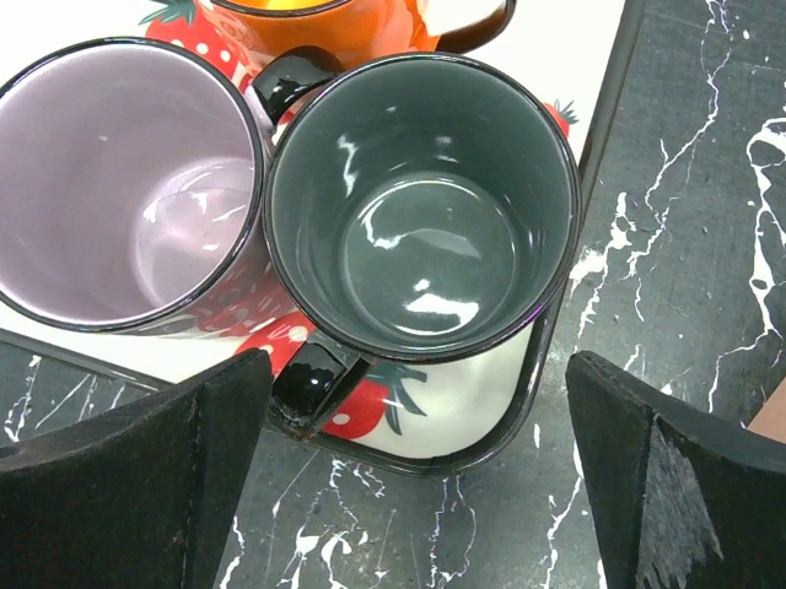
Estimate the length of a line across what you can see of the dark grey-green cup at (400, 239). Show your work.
Real size ≈ 8.3 cm
Edges: (269, 244), (577, 233)
Apparent size = √((577 − 269)² + (244 − 233)²) = 308 px
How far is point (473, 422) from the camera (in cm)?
22.1
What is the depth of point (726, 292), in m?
0.237
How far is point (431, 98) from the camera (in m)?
0.155
